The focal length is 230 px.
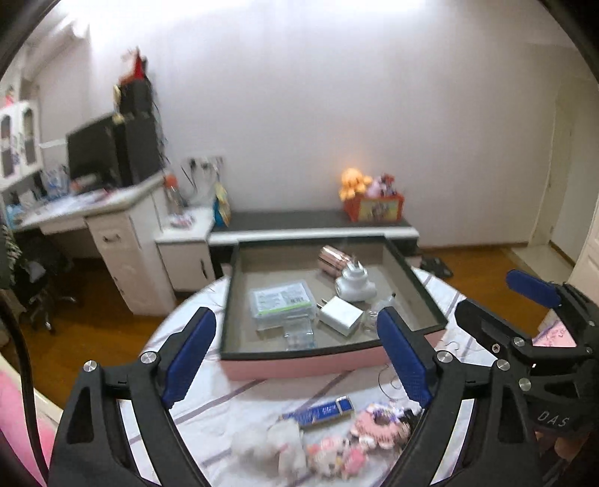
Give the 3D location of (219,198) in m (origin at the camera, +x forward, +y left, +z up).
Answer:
(1.163, 0.399, 0.258)

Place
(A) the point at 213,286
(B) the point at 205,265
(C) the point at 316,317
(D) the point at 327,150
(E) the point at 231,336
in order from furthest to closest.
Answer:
(D) the point at 327,150 → (B) the point at 205,265 → (A) the point at 213,286 → (C) the point at 316,317 → (E) the point at 231,336

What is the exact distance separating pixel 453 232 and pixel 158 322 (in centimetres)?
224.7

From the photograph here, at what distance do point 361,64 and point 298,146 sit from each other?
0.64 meters

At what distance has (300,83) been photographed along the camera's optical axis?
102.4cm

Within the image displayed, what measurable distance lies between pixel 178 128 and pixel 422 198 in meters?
1.65

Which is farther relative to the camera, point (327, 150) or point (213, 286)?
point (327, 150)

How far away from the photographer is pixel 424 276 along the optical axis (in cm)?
38.5

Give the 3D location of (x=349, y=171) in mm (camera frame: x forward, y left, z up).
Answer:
(1211, -303, 417)

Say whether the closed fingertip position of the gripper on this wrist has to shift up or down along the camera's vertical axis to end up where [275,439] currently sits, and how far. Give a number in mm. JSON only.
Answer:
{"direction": "down", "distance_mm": 123}

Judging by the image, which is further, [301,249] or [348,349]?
[301,249]

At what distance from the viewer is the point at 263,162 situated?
1246mm

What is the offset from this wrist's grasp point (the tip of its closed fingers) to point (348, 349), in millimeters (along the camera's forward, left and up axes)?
(86, -56, -71)

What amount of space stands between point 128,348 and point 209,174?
109.9 cm

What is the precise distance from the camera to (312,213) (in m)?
1.37

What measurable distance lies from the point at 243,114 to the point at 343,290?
1150 mm

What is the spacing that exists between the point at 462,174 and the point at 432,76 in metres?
0.76

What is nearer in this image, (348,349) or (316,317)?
(348,349)

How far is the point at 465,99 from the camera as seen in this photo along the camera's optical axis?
1.04 m

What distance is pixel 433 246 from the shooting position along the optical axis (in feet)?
5.48

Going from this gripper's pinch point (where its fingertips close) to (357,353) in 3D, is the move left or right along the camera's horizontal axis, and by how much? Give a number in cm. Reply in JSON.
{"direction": "right", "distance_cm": 6.7}

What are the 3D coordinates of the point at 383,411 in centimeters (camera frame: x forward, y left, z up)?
(17.7, -9.0, -16.6)

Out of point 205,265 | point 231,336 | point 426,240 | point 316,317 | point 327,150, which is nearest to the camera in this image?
point 231,336

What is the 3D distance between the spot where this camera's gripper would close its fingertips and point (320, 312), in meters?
0.18

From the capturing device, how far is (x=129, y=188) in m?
0.90

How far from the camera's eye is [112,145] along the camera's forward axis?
2.575 ft

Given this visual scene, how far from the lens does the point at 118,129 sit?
75.5cm
